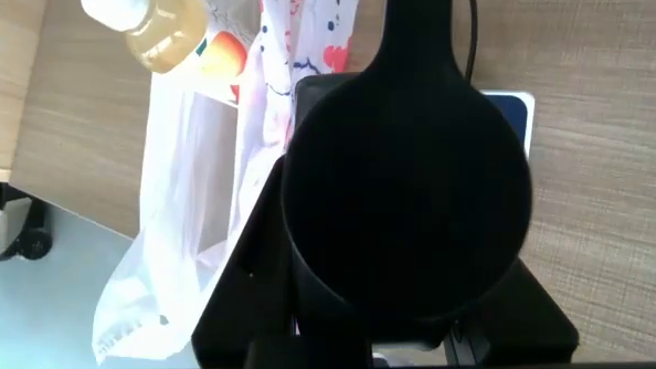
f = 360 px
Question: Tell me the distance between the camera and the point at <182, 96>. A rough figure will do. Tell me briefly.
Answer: It's about 333 millimetres away.

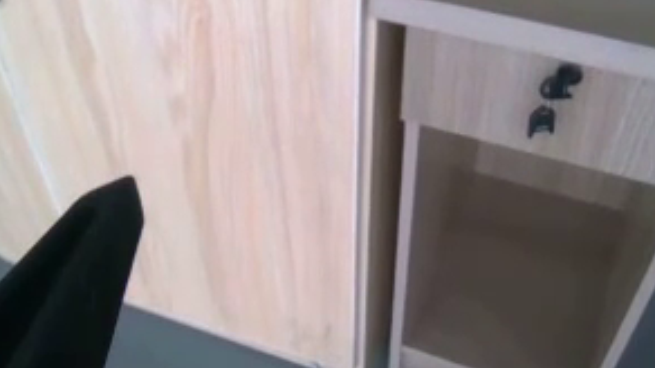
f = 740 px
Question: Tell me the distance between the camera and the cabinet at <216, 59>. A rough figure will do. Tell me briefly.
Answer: It's about 671 millimetres away.

